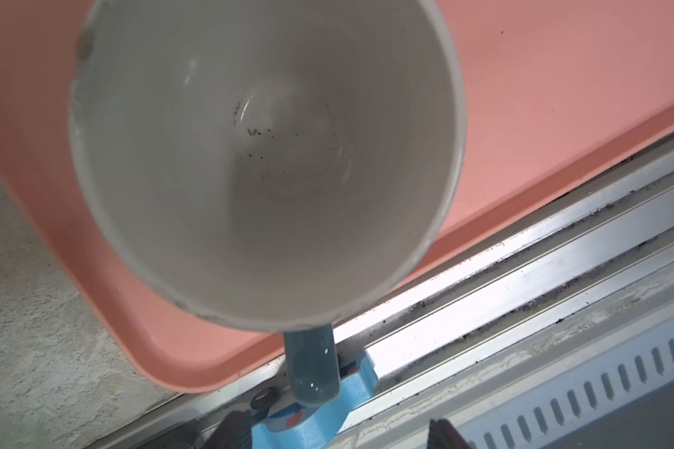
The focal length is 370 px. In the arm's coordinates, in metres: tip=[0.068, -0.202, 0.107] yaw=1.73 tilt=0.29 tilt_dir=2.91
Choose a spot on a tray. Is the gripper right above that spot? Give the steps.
Tray: at (630, 10)
Going straight down, the gripper lands at: (321, 275)
Error right in the picture ~ 0.150 m
Error up in the picture ~ 0.121 m
Picture right, in the arm's axes = (cos(yaw), sin(yaw)) = (cos(1.73), sin(1.73)) = (-0.159, 0.987)
Picture up, in the arm's axes = (-sin(yaw), cos(yaw)) = (-0.987, -0.159)
Move = error right * picture right + error up * picture up = 0.150 * (-0.159, 0.987) + 0.121 * (-0.987, -0.159) = (-0.143, 0.129) m
New position = tip + move = (0.068, -0.202) + (-0.143, 0.129) = (-0.075, -0.073) m
Distance to move = sqrt((-0.143)**2 + 0.129**2) = 0.193 m
Lined up (within 0.02 m)? 0.193 >= 0.02, so no
